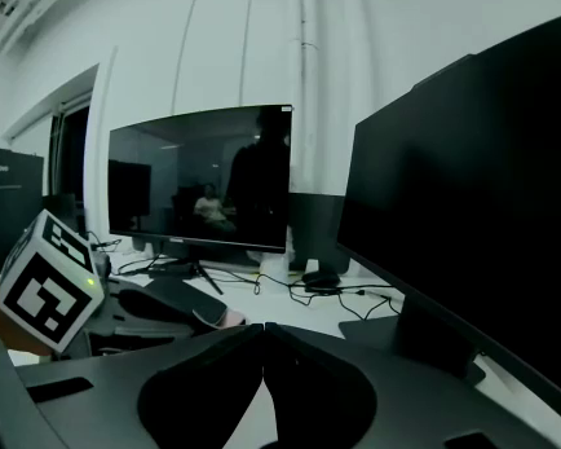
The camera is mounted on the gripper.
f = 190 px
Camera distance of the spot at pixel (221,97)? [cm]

67.3 centimeters

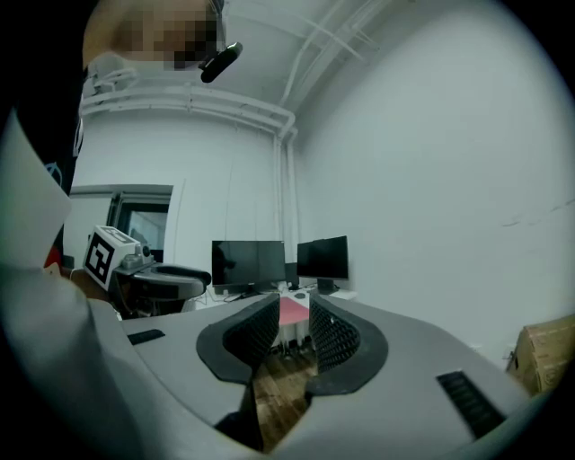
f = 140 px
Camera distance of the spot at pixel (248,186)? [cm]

146.1 centimeters

